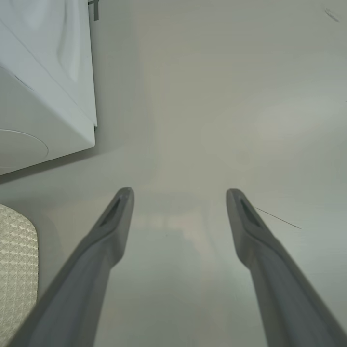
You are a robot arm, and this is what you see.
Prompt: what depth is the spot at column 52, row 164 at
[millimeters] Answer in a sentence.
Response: Looking through the camera, the spot at column 52, row 164 is about 418 mm away.

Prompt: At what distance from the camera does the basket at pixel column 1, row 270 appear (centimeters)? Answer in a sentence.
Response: From the lens, the basket at pixel column 1, row 270 is about 26.8 cm away.

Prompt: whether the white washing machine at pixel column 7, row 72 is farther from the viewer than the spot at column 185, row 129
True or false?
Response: False

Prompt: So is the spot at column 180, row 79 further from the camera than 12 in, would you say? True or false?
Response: True

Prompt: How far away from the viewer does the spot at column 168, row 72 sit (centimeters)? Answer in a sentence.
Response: The spot at column 168, row 72 sits 44.8 cm from the camera.

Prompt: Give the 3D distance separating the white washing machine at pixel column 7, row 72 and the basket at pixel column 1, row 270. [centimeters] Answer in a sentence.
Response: The vector from the white washing machine at pixel column 7, row 72 to the basket at pixel column 1, row 270 has a length of 22.1 cm.

